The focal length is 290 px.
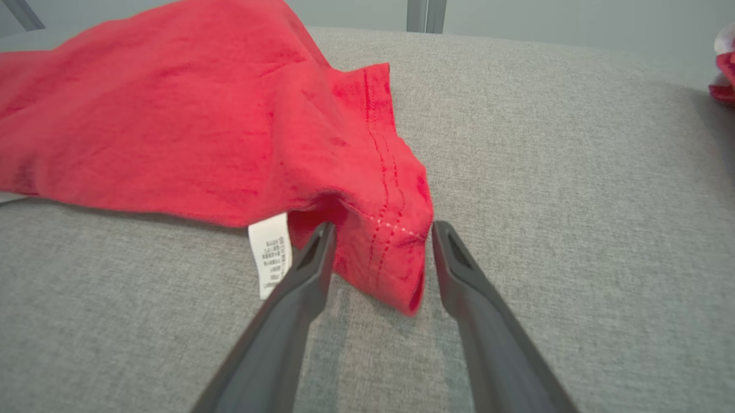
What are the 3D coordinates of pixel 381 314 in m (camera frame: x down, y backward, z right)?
(0.043, -0.117, 0.006)

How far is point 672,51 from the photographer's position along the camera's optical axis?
499 mm

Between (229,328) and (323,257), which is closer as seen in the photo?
(323,257)

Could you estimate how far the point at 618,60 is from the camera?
9.71 inches

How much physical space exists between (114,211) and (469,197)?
18.6 centimetres

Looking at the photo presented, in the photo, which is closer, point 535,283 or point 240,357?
point 240,357

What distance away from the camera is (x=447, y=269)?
0.277 feet

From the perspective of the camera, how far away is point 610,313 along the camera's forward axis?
0.11m

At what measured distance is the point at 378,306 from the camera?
11.9 cm

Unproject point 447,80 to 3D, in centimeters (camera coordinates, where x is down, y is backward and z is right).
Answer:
(-9.5, -21.9, 6.0)

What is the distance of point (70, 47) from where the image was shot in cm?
16.4

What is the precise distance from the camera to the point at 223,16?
16.9cm

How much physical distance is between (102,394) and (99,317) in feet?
0.10

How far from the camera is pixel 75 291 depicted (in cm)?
12.9

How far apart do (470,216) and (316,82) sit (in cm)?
10.1

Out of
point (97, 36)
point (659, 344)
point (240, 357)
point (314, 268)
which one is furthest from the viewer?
point (97, 36)

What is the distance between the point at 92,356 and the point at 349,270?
0.11 m

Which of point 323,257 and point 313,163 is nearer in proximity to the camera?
point 323,257

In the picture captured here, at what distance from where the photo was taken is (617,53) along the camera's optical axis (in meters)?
0.26

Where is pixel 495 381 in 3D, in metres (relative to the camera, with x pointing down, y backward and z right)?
(0.036, -0.059, 0.026)

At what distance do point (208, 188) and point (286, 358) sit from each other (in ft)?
0.32

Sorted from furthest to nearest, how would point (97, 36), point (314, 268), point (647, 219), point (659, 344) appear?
point (97, 36) → point (647, 219) → point (659, 344) → point (314, 268)

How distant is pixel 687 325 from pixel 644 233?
0.140 feet
